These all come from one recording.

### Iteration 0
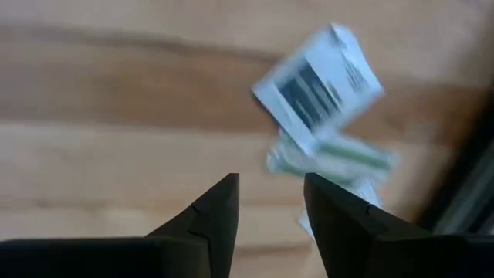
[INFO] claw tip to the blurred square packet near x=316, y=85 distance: 57 millimetres

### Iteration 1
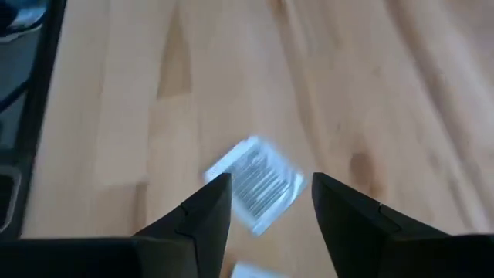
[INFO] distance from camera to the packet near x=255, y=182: 176 millimetres
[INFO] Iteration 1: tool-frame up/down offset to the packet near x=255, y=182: down by 35 millimetres
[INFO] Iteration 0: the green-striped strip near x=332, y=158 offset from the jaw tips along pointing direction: 47 millimetres
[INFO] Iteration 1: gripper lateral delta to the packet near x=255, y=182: left by 8 millimetres
